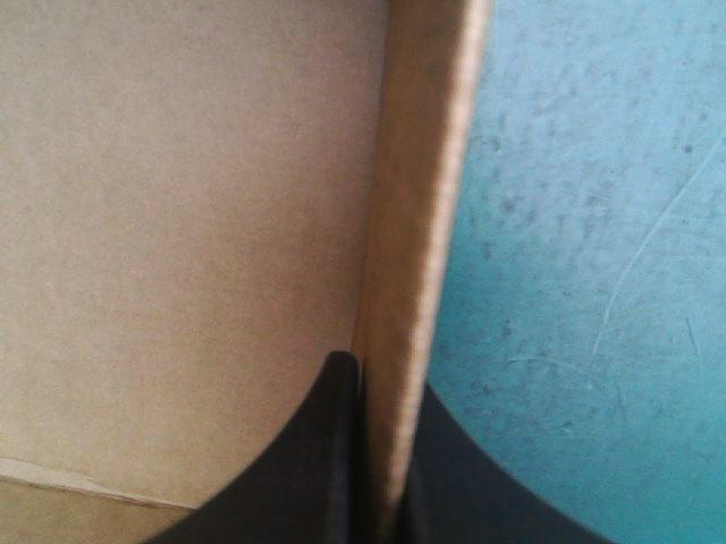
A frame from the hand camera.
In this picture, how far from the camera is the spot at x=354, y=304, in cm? about 17.0 centimeters
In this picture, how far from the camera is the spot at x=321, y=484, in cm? about 7.2 centimeters
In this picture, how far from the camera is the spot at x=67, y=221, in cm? about 17.2 centimeters
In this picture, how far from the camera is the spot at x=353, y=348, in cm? about 16.2 centimeters
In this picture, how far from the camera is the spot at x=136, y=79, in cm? about 16.4 centimeters
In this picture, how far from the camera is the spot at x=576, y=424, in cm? about 17.6 centimeters
